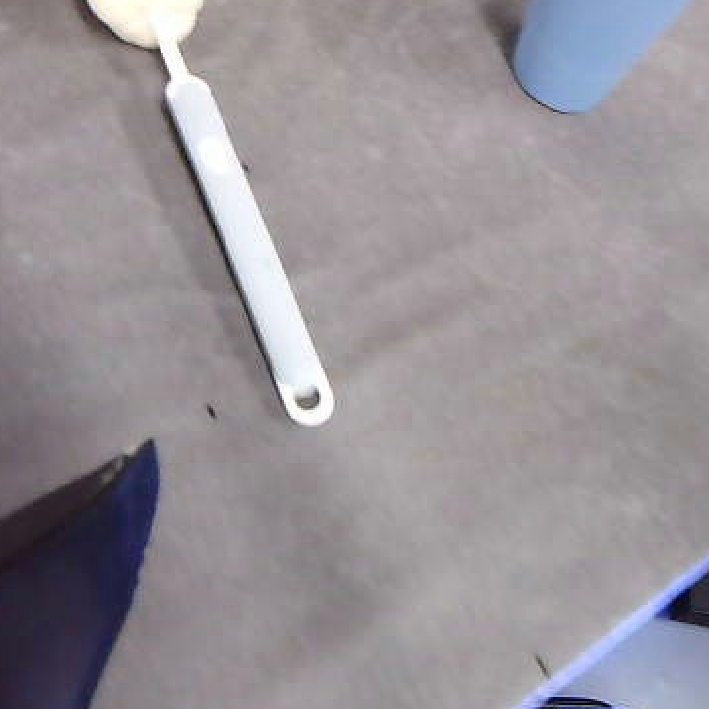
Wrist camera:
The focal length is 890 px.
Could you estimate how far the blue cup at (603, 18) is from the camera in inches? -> 17.2
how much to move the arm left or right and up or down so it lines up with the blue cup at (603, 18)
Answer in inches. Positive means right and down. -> [+2.8, -1.7]
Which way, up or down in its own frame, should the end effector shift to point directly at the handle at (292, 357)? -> down
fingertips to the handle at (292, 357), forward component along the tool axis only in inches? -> 8.2
